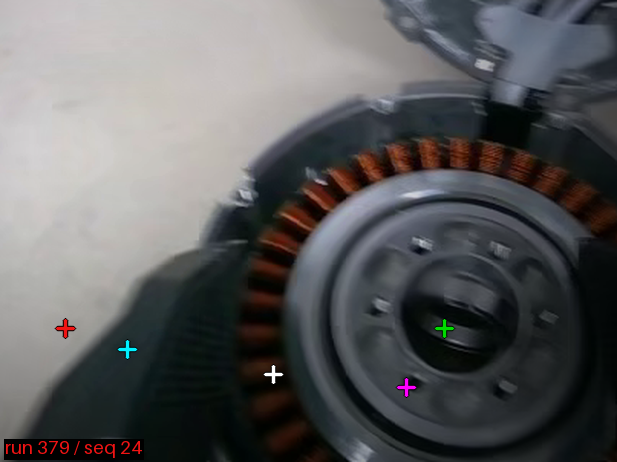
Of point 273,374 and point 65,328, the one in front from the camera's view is point 273,374.
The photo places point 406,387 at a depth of 0.096 m.
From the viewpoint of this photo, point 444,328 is 0.100 m away.
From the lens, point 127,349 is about 0.066 m away.
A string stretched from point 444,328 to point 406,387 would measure 0.012 m.
